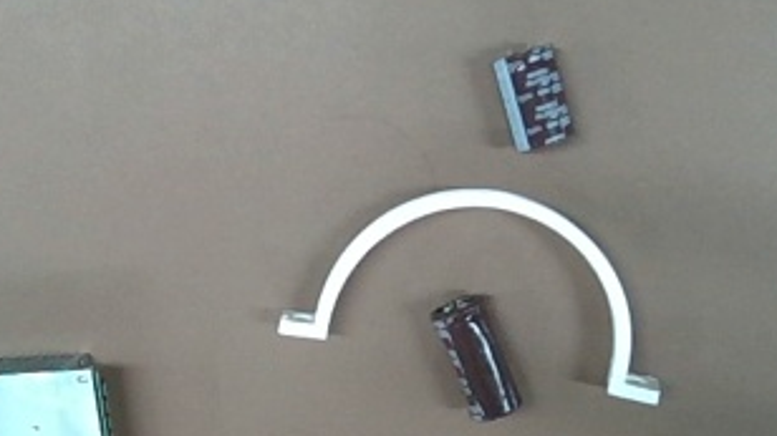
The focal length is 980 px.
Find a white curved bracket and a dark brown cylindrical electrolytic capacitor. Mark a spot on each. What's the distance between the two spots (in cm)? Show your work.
White curved bracket: at (311, 326), depth ≈ 51.1 cm
Dark brown cylindrical electrolytic capacitor: at (462, 321), depth ≈ 50.2 cm
Offset in the image plane ≈ 7.7 cm
Depth offset = 51.1 - 50.2 = 0.9 cm
Straight-line distance = √(offset in the image plane² + depth offset²) = √(7.7² + 0.9²) = 7.8 cm
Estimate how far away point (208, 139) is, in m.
0.520
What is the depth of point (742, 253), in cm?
49.9
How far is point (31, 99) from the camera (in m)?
0.527
